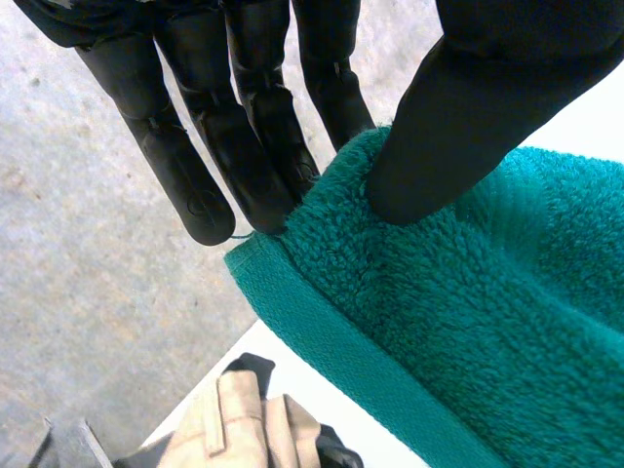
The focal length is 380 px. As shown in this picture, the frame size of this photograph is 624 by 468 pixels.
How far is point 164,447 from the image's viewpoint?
0.399 m

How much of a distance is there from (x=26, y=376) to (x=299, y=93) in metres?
0.620

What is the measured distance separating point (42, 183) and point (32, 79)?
14.5 centimetres

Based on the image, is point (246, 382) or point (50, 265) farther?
point (50, 265)

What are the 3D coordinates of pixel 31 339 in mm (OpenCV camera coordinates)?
(-408, 149, 550)

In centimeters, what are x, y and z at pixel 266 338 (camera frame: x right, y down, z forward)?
(-7.2, 15.9, 59.9)

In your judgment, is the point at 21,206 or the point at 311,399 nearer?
the point at 311,399

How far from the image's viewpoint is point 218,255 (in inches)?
25.51

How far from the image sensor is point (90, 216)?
1.868 feet

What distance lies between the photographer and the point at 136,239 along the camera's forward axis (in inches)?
23.46

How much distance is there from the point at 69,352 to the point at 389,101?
2.319 ft

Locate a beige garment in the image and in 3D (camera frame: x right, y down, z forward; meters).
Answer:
(245,429), at (-0.047, 0.134, 0.266)

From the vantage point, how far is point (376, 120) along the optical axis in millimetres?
750

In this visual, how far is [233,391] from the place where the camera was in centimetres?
28.5

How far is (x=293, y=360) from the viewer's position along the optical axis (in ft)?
1.611

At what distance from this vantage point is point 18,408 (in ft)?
1.802

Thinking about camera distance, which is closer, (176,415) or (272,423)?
(272,423)

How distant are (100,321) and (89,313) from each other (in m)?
0.021
